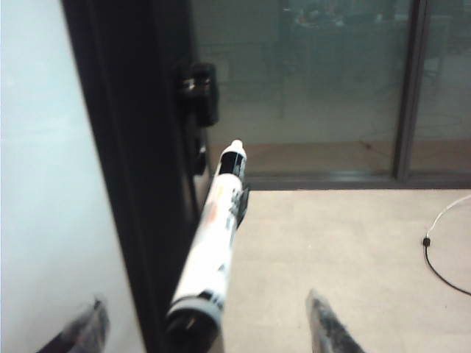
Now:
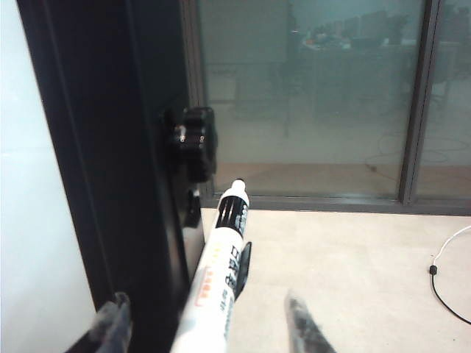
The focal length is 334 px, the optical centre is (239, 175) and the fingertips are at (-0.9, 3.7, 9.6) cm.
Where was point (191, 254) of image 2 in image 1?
[200, 195]
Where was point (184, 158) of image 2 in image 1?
[193, 105]
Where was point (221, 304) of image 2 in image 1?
[225, 226]
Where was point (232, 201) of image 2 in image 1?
[231, 155]
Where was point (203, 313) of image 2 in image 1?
[211, 232]
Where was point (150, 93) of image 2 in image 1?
[166, 49]
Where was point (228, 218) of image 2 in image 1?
[229, 167]
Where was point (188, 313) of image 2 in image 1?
[199, 233]
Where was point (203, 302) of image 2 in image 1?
[211, 225]
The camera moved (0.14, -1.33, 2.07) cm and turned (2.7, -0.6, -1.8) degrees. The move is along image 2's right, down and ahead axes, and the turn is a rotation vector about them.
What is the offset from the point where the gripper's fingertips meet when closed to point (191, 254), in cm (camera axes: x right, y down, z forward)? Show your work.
Same point in image 1: (200, 195)
Lens distortion: small
With the camera's turn undone = (200, 195) rotated by (-2.7, 0.6, 1.8) degrees = (203, 210)
Parallax in y = 210 - 254 = -44 px
Pixels from centre = 210 - 175 = 35 px
Depth = (focal length × move down - pixels from centre × move ahead) / parallax = (334 × (-1.33) - 35 × 2.07) / (-44) = (-444.22 - 72.45) / (-44) = -516.67 / (-44) = 11.7 cm
Right of the camera = (x - centre x) × depth / focal length = (191 - 239) × 11.7 / 334 = -1.7 cm
Down from the camera = (y - centre y) × depth / focal length = (254 - 175) × 11.7 / 334 = 2.8 cm
Offset = (right, down, depth) - fingertips = (-1.7, 2.8, 11.7) - (-0.9, 3.7, 9.6) = (-0.8, -0.9, 2.1) cm
Between the fingers? no
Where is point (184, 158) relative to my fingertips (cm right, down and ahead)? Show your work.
Same point in image 1: (193, 105)
Lens distortion: small
With the camera's turn undone = (193, 105) rotated by (-2.7, 0.6, 1.8) degrees = (199, 120)
Parallax in y = 120 - 158 = -38 px
Pixels from centre = 120 - 175 = -55 px
Depth = (focal length × move down - pixels from centre × move ahead) / parallax = (334 × (-1.33) - (-55) × 2.07) / (-38) = (-444.22 - (-113.85)) / (-38) = -330.37 / (-38) = 8.7 cm
Right of the camera = (x - centre x) × depth / focal length = (184 - 239) × 8.7 / 334 = -1.4 cm
Down from the camera = (y - centre y) × depth / focal length = (158 - 175) × 8.7 / 334 = -0.4 cm
Offset = (right, down, depth) - fingertips = (-1.4, -0.4, 8.7) - (-0.9, 3.7, 9.6) = (-0.5, -4.1, -0.9) cm
Between the fingers? no
